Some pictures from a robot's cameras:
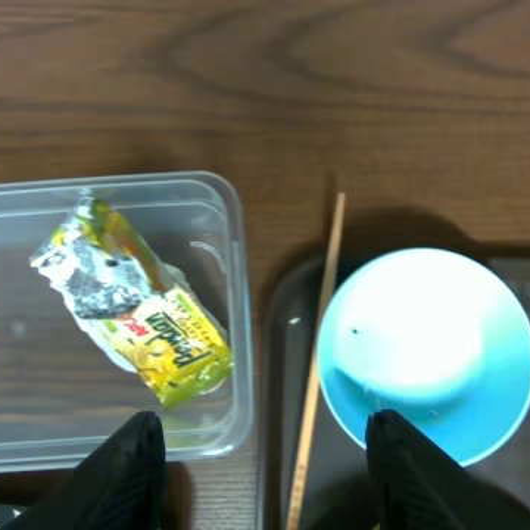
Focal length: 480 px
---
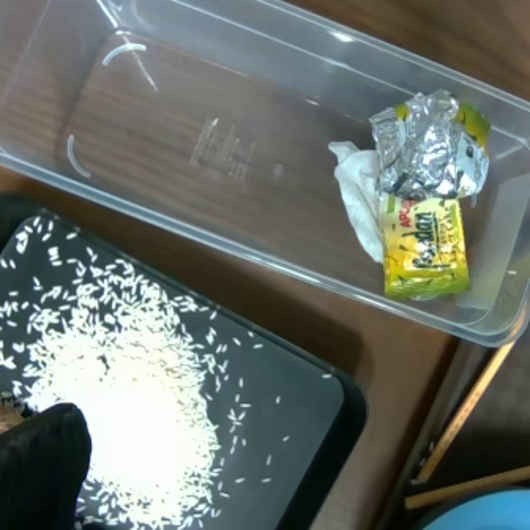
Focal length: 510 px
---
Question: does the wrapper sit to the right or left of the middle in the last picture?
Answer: right

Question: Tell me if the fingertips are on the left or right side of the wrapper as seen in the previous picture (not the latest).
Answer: right

